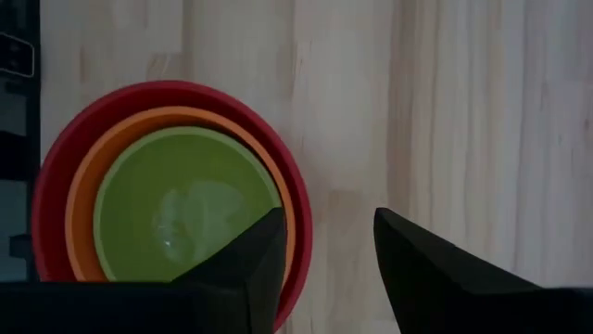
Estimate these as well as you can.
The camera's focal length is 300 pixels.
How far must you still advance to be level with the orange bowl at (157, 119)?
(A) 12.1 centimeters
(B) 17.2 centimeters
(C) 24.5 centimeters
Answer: B
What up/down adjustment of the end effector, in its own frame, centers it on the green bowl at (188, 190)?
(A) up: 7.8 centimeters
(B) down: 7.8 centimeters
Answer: B
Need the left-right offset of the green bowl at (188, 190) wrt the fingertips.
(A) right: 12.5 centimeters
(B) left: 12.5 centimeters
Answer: B
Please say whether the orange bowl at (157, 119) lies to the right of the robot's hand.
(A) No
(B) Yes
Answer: A
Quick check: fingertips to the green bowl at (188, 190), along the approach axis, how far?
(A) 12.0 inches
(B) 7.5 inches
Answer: B
